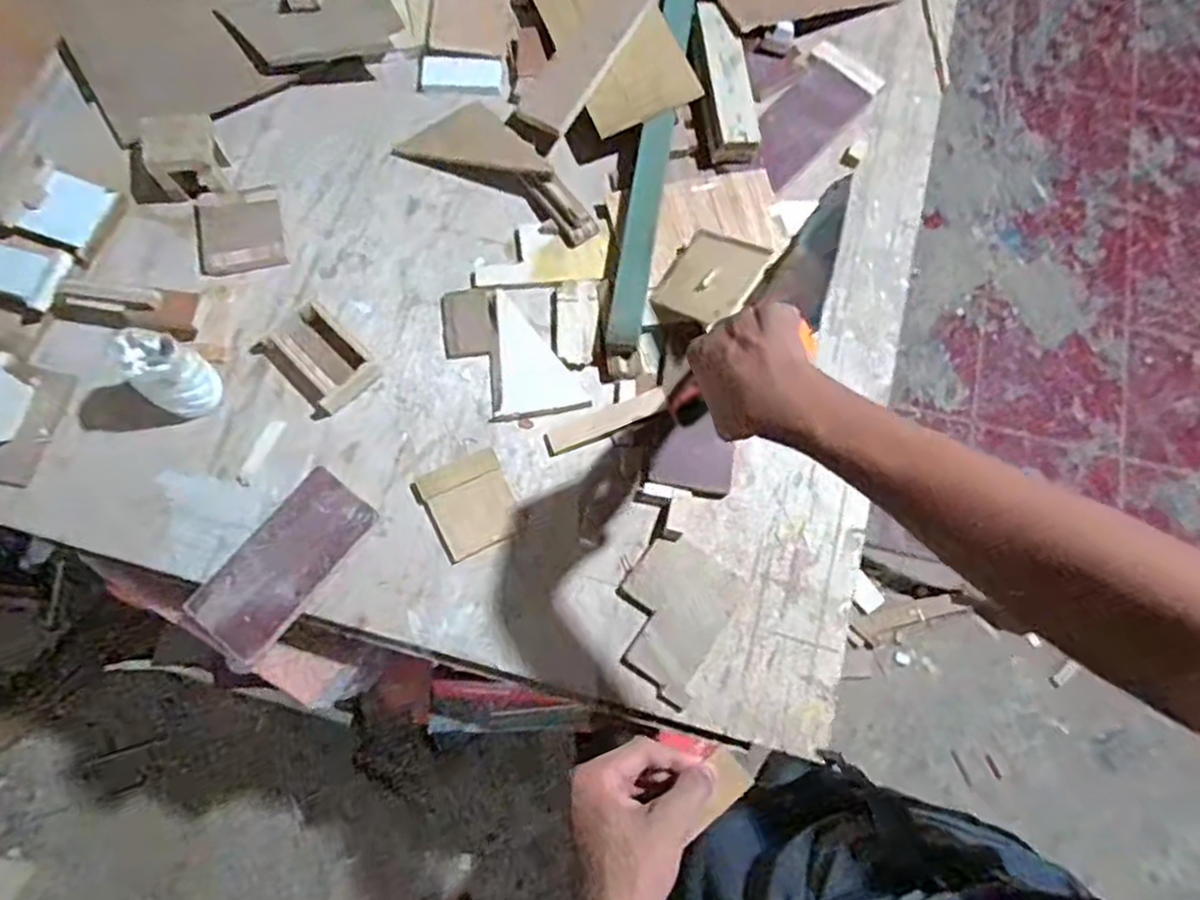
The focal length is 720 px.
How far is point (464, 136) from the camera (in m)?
0.90
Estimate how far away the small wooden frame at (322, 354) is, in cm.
81.3
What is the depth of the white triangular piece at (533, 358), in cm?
83.1
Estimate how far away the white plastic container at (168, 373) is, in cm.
75.2
